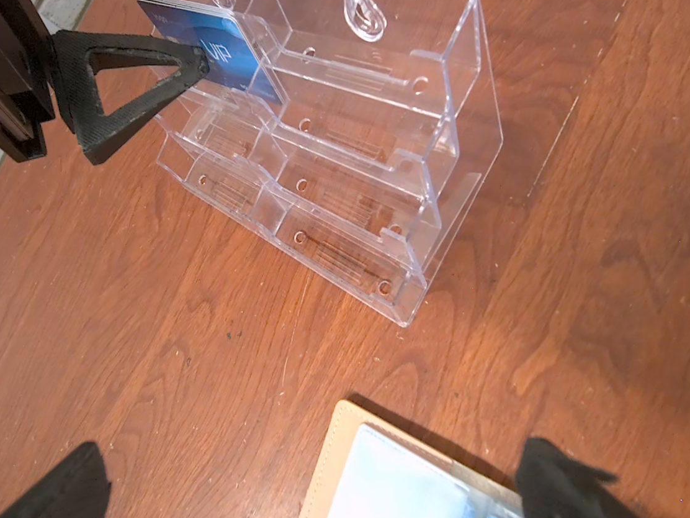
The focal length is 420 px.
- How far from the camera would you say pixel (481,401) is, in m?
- 0.19 m
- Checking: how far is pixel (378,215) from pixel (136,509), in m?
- 0.22 m
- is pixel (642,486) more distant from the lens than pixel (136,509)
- No
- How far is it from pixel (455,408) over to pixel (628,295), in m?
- 0.08 m
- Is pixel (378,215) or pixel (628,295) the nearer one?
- Pixel (628,295)
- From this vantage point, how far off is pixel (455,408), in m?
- 0.20 m
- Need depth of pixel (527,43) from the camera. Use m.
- 0.22 m
